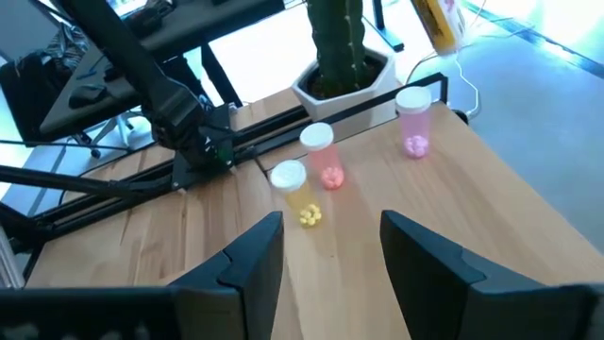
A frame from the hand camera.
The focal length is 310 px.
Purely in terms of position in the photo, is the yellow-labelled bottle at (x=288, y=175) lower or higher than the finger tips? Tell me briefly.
In the photo, the yellow-labelled bottle at (x=288, y=175) appears higher than the finger tips.
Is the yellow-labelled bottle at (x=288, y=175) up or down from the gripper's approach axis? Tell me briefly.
Move down.
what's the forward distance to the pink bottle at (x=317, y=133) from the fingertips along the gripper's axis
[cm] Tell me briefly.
14.6 centimeters or so.
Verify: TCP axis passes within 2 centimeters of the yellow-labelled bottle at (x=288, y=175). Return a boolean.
false
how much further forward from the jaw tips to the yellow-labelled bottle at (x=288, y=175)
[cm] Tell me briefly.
11.5 centimeters more.
